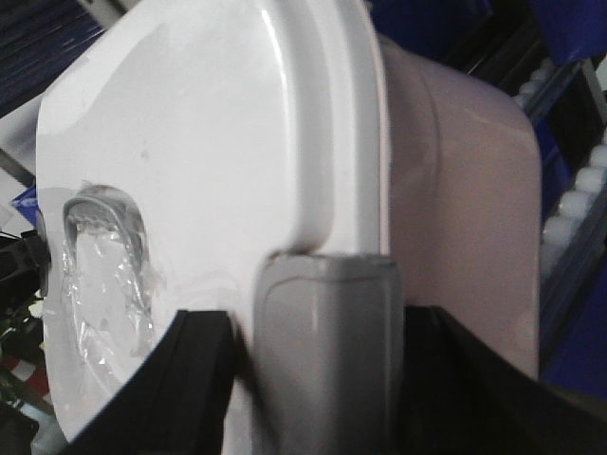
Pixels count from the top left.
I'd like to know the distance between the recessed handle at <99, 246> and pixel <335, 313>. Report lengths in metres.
I get 0.132 m.
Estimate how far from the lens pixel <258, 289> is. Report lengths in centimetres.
The camera is 10.5 cm from pixel <258, 289>.
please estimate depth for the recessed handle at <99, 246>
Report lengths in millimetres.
I'd estimate 185 mm.
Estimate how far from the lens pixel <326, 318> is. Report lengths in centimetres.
8.5 cm from the camera.
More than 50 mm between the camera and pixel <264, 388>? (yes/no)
Yes
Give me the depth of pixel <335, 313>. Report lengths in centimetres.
Somewhere near 8.5 cm.
